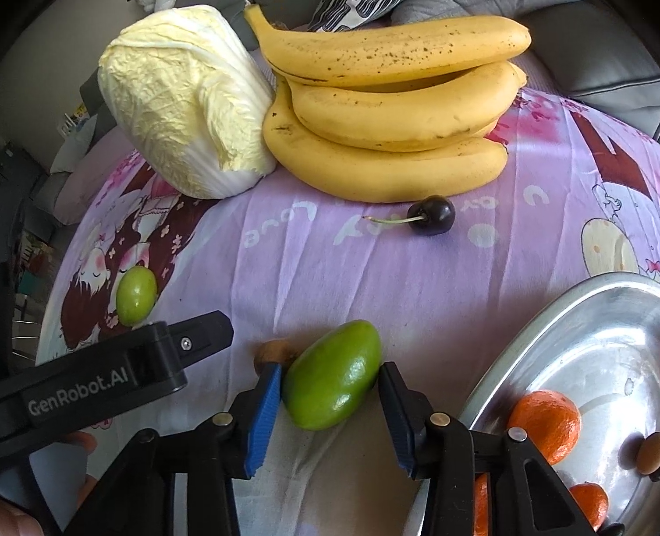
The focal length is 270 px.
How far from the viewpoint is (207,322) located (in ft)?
0.370

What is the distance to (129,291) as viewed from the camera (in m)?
0.175

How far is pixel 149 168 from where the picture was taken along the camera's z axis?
32.8 centimetres

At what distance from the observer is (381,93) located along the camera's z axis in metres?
0.131

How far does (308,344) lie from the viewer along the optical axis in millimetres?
140

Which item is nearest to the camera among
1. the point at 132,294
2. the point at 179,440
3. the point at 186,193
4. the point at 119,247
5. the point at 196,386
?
the point at 179,440

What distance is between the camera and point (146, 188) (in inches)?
11.41

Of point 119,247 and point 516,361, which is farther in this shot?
point 119,247

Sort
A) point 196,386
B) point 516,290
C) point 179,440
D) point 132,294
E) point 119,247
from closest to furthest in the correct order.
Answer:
1. point 179,440
2. point 516,290
3. point 196,386
4. point 132,294
5. point 119,247

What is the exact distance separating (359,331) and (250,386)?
0.248 feet

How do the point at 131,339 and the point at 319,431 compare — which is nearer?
the point at 131,339

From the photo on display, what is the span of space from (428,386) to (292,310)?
0.084 meters

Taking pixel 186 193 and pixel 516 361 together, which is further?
pixel 186 193

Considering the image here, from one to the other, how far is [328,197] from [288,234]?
3.8 centimetres

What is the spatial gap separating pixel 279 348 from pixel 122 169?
524 mm

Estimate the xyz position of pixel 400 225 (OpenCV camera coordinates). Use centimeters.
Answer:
(4.2, -2.6, 15.7)

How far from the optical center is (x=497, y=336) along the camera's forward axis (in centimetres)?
10.9

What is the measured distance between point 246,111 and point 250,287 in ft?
0.377

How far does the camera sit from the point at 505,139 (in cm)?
16.6

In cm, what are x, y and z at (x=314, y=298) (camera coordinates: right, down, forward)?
(-0.9, 1.7, 15.1)

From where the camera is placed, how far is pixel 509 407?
0.087 meters

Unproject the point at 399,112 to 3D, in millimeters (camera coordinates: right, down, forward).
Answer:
(37, -85, 125)
